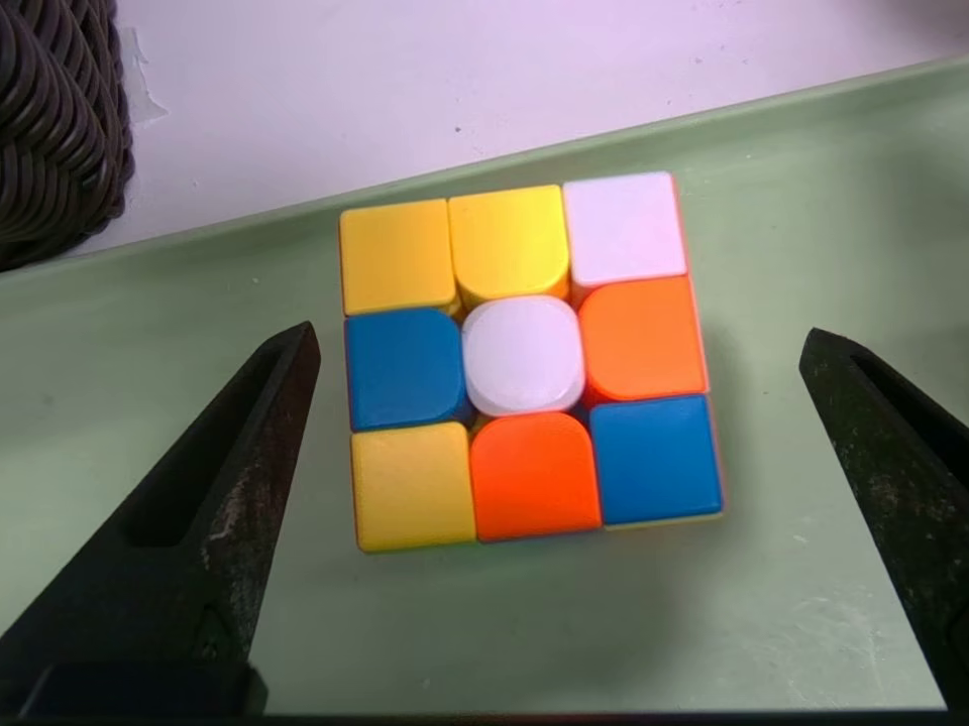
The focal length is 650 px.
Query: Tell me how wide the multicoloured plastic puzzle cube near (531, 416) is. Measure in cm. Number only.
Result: 5.5
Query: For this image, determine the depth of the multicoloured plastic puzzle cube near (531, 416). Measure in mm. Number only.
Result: 100
